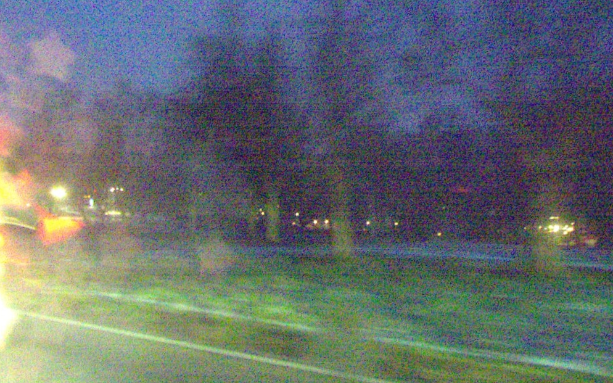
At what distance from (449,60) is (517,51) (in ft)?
4.27

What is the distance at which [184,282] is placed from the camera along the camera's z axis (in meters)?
11.5

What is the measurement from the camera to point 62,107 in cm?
3834

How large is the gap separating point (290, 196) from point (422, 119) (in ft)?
75.2

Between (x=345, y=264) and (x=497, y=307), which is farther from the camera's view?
(x=345, y=264)

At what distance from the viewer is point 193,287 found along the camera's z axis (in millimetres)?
10852

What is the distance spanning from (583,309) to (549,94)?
5.89 meters

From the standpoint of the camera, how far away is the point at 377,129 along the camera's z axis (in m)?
16.7

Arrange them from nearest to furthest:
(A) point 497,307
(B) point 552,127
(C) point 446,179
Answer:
(A) point 497,307 < (B) point 552,127 < (C) point 446,179

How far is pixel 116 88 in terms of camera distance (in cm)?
3956

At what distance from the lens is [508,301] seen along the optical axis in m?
9.76

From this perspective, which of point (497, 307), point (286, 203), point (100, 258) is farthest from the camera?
point (286, 203)

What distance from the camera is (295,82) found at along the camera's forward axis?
1536 centimetres

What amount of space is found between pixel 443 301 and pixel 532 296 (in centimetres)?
153

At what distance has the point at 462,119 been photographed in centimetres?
1300

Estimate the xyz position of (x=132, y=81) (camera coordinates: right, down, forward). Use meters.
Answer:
(-11.54, -7.10, 39.72)

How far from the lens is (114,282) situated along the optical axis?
11434mm

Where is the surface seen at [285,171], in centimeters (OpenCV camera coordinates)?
(-87, -77, 2490)

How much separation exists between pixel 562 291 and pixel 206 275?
7078mm

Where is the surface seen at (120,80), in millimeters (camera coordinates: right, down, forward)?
(-11990, -6928, 38557)

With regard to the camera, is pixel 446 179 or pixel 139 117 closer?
pixel 446 179

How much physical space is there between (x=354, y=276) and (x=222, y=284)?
325 centimetres

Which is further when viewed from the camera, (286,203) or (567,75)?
(286,203)
